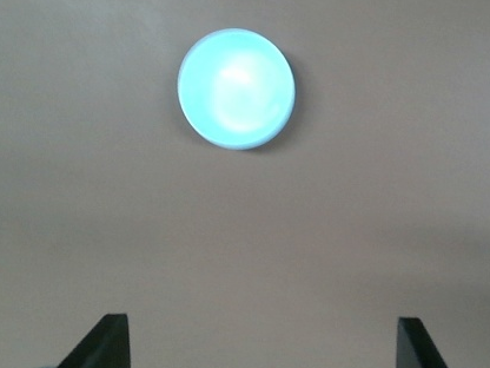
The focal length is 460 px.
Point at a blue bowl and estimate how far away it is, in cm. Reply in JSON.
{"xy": [236, 90], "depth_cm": 49.9}
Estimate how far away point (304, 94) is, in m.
0.511
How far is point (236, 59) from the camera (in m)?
0.490
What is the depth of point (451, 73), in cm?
49.9
